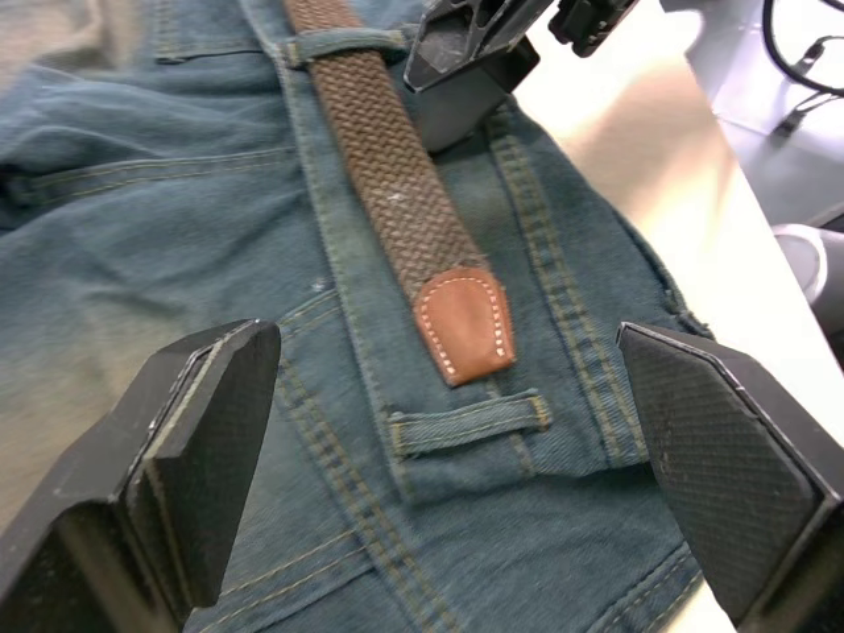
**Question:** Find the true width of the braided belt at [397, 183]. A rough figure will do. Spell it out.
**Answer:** three centimetres

